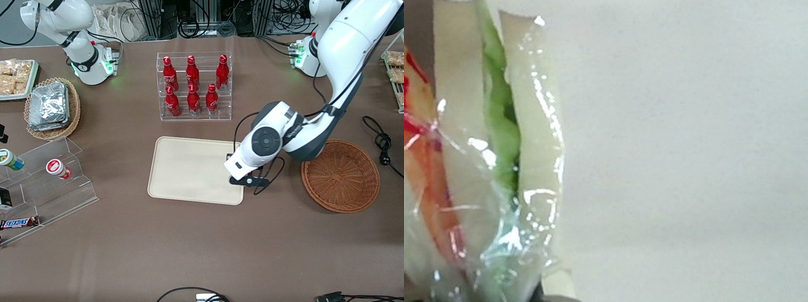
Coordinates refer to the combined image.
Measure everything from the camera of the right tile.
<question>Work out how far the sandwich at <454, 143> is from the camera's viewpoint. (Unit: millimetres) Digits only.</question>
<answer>120</answer>
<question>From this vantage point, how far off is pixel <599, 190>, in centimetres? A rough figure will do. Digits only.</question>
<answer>28</answer>
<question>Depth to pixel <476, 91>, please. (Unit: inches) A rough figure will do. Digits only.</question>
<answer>5</answer>
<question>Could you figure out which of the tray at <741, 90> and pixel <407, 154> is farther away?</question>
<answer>tray at <741, 90></answer>
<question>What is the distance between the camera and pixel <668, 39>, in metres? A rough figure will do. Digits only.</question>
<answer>0.26</answer>
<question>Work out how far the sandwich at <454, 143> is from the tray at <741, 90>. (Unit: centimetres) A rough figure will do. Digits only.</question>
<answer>19</answer>
